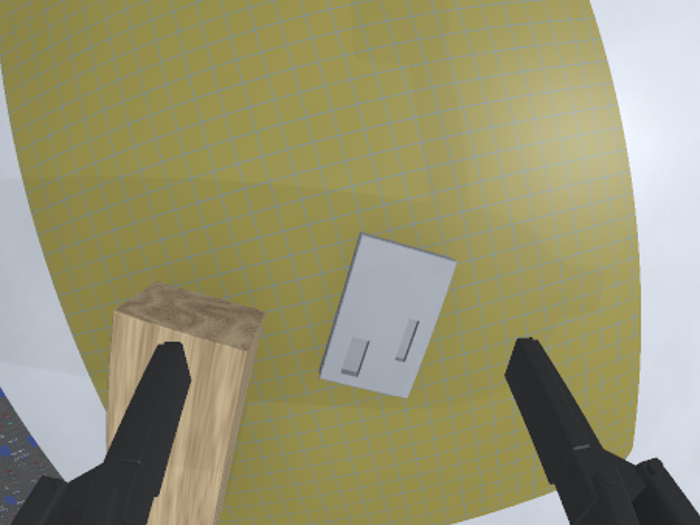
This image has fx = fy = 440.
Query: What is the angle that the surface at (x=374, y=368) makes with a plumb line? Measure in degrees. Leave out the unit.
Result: 90
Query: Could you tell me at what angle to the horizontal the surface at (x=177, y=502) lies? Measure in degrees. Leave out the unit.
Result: 0
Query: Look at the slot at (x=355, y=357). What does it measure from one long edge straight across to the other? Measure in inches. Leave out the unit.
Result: 0.3
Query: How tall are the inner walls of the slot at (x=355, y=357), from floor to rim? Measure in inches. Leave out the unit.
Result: 0.2
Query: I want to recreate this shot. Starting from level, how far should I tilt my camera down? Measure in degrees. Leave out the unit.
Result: 77
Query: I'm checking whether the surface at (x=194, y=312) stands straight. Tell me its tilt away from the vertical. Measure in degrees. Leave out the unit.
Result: 0
